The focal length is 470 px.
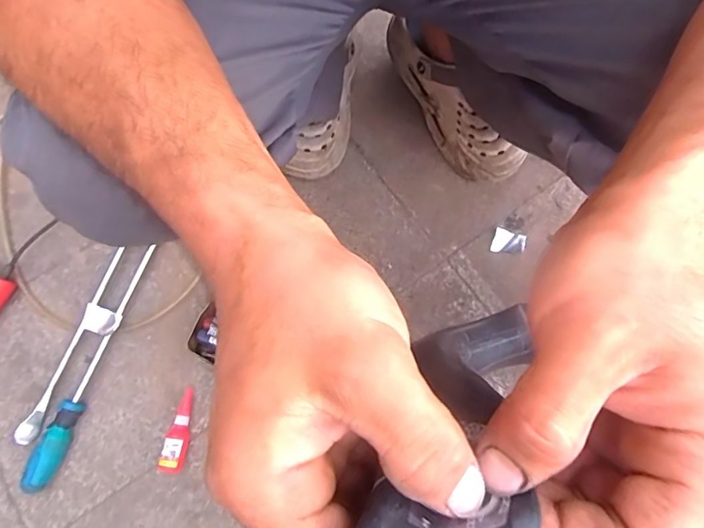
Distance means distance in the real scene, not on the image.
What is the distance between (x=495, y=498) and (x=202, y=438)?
499 millimetres

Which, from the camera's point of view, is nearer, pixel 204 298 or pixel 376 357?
pixel 376 357

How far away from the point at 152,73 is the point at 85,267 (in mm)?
529

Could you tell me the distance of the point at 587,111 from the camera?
34.6cm

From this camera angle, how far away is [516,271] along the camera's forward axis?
63.4 centimetres

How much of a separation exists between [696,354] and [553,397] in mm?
43

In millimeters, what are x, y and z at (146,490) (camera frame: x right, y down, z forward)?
(-242, 267, 554)

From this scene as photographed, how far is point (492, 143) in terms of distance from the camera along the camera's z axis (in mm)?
633

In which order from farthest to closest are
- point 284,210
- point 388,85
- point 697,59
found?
point 388,85, point 697,59, point 284,210

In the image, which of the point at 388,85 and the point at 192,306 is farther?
the point at 388,85

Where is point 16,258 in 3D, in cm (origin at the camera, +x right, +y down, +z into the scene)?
(-43.9, -0.7, 61.5)

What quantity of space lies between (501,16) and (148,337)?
0.53m

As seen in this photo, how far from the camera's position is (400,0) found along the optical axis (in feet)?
1.48

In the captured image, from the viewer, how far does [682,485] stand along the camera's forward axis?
13.4 centimetres

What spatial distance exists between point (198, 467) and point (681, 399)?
55.0cm

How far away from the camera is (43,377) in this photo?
0.59 meters

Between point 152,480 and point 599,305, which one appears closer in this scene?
point 599,305

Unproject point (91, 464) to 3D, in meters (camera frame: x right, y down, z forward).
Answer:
(-0.311, 0.240, 0.562)

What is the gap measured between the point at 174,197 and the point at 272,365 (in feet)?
0.26

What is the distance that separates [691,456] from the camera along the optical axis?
136mm

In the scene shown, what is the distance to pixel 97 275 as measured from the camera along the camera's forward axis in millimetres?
624

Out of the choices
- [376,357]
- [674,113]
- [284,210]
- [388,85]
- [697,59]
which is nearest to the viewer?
[376,357]

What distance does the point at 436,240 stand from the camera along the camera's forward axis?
2.115 ft
